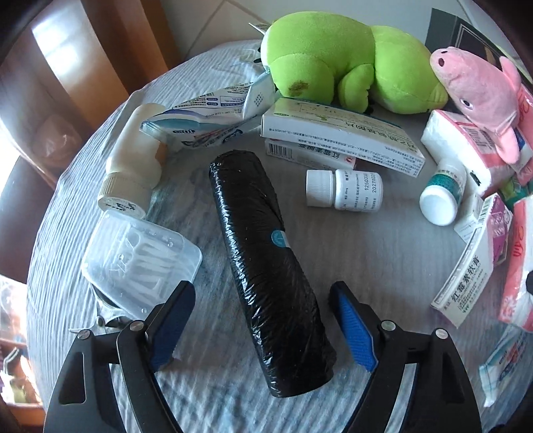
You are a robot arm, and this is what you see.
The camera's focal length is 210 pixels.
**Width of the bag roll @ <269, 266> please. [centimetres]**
Approximately 3.2 cm

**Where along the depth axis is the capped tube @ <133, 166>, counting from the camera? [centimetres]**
Approximately 12.6 cm

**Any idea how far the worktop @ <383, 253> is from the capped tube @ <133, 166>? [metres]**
Approximately 0.189 m

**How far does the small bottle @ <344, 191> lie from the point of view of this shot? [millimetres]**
Approximately 119 mm

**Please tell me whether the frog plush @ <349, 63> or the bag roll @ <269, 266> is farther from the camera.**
The frog plush

